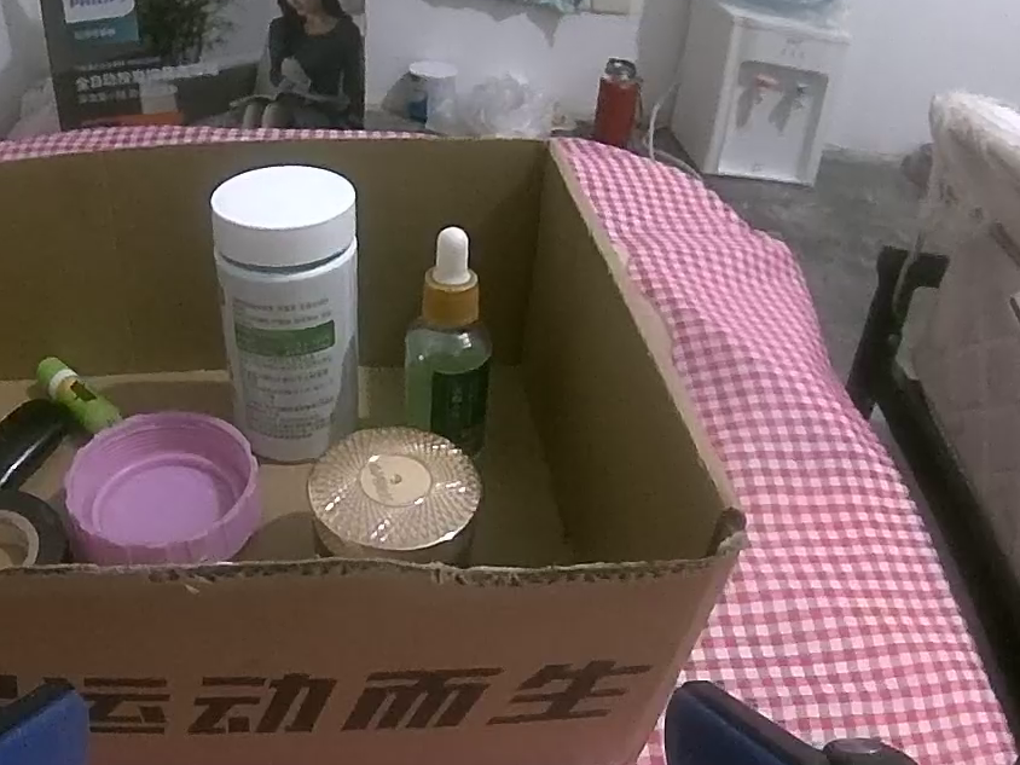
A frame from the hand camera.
Operator: In the camera image, is it false that the purple lid isn't on the green dropper bottle @ column 448, row 352's left?
Robot: Yes.
Operator: Which side edge of the image is the purple lid not close to, left or right?
Robot: Right.
Operator: Tapping the open cardboard box @ column 171, row 679 on its right edge sends it which way, away from the centre or toward the centre of the image?
Robot: Away from the centre.
Operator: To avoid crossing, the arm entering from the image's right edge should take which object, the green dropper bottle @ column 448, row 352 or the white bottle @ column 285, row 309?
Robot: The green dropper bottle.
